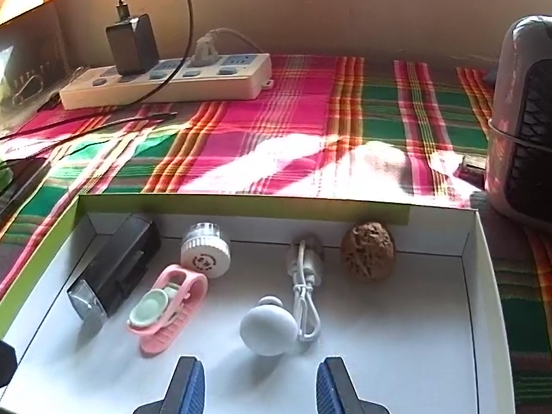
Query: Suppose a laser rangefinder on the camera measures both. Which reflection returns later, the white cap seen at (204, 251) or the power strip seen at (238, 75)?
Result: the power strip
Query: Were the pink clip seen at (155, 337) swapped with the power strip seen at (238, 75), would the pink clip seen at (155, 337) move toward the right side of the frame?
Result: yes
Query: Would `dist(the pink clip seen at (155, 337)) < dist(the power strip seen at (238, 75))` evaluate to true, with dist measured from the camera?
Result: yes
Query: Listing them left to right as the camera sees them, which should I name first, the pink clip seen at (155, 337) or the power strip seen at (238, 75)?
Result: the pink clip
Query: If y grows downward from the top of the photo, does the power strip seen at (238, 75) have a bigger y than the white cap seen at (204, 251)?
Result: no
